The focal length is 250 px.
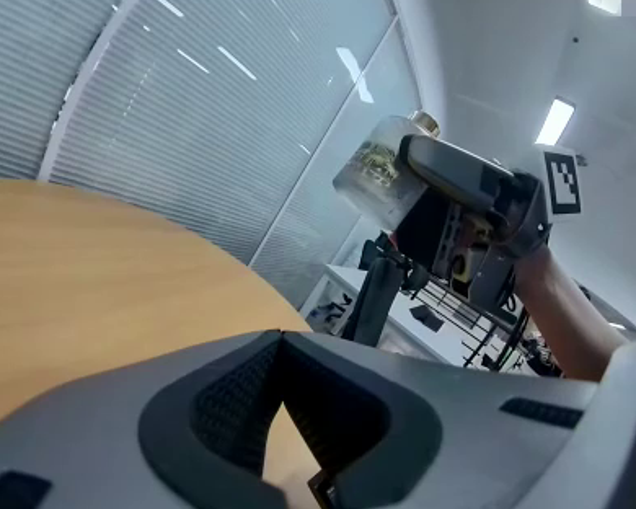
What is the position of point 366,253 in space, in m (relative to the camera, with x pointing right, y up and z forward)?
(0.496, 0.003, 2.556)

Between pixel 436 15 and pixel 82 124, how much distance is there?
2431 millimetres

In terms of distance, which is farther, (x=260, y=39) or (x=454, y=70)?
(x=454, y=70)

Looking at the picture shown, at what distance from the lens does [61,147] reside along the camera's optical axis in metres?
0.438

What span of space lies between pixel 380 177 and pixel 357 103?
1425mm

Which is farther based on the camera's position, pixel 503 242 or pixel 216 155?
pixel 216 155

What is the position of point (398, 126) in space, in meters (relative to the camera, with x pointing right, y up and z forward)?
(0.067, 0.099, 0.177)

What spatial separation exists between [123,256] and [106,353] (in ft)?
0.909

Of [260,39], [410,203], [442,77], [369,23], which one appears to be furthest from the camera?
[442,77]

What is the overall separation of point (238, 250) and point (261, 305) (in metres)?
0.692

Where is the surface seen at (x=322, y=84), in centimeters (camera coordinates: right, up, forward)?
(4.1, 82.6, 102.8)

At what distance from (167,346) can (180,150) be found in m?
0.700

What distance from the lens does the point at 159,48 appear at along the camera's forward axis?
1.570 ft

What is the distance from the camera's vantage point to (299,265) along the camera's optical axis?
1900 millimetres

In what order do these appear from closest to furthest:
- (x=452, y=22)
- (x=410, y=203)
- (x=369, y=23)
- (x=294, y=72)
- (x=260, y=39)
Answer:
(x=410, y=203)
(x=260, y=39)
(x=294, y=72)
(x=369, y=23)
(x=452, y=22)

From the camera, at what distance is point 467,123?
2983 millimetres

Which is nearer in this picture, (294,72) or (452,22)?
(294,72)

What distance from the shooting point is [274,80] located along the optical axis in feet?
2.761

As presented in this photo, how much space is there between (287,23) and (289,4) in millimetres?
80

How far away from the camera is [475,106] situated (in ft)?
8.573

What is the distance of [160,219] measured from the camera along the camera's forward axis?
0.759 meters

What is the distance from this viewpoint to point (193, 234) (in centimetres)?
82.8

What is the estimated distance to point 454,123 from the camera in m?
3.062
